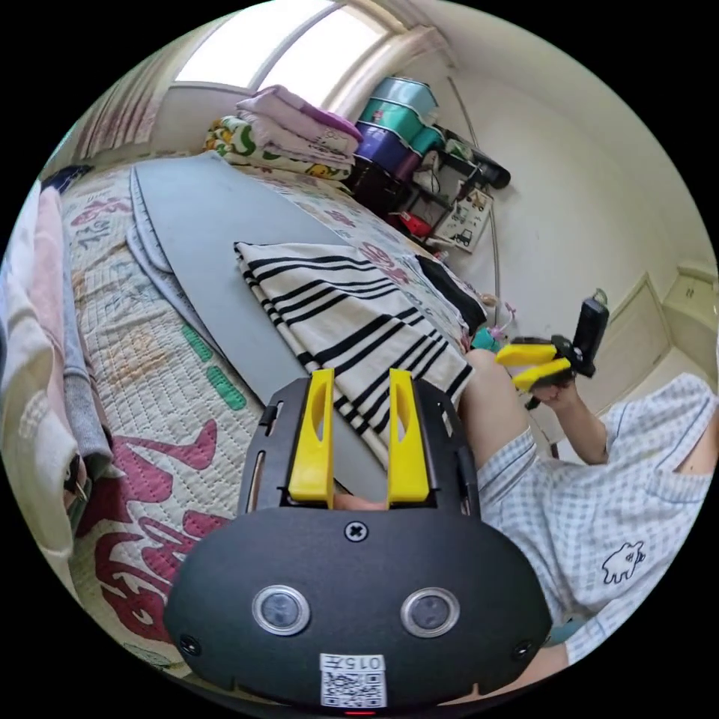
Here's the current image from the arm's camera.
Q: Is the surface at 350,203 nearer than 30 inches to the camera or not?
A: no
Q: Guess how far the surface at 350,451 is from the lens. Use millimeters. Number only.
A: 253
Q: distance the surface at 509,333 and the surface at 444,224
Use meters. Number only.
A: 1.712
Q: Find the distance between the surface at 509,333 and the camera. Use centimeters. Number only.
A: 250.3
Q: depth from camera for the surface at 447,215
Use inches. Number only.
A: 79.5
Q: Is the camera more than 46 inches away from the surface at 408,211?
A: yes
